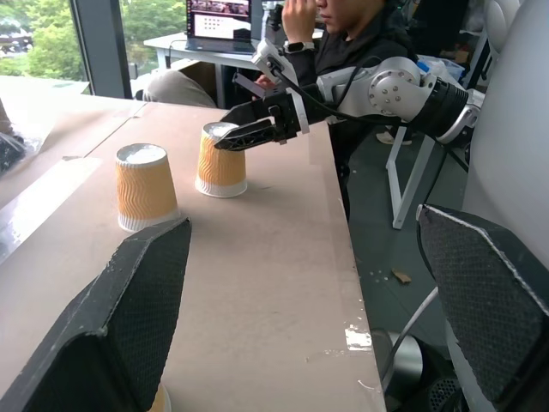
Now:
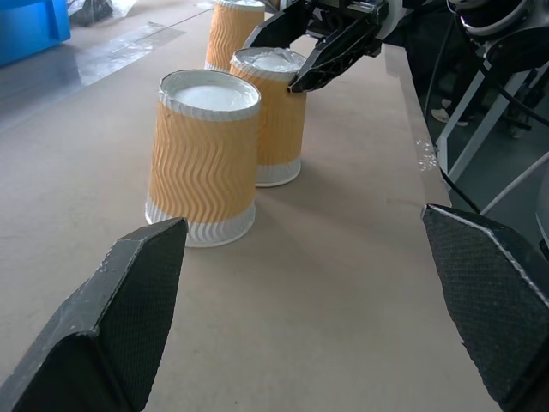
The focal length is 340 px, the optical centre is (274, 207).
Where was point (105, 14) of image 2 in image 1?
[15, 156]
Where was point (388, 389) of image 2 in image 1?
out of view
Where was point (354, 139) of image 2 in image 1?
[276, 269]
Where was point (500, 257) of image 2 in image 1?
on the gripper
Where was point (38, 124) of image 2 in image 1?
out of view
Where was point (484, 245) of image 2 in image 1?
on the gripper
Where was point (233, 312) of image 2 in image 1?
out of view
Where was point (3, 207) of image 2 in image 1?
out of view
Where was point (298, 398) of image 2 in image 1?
out of view
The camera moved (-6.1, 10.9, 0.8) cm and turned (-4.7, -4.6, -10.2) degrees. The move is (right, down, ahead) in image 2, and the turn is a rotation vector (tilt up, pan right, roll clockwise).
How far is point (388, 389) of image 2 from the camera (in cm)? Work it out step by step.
In image 1: out of view, so can't triangulate
Depth by eye: about 16.2 cm
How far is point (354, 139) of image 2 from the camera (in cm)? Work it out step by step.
In image 1: (276, 269)
Lens distortion: small
Corrected for the turn = (276, 269) rotated by (4.7, 4.6, 10.2) degrees = (295, 243)
Parallax in y = 243 - 139 = 104 px
Pixels from centre = 243 - 207 = 36 px
Depth = (focal length * move down - pixels from centre * move ahead) / parallax = (340 * 10.9 - 36 * 0.8) / 104 = (3706 - 28.8) / 104 = 3677.2 / 104 = 35.4 cm
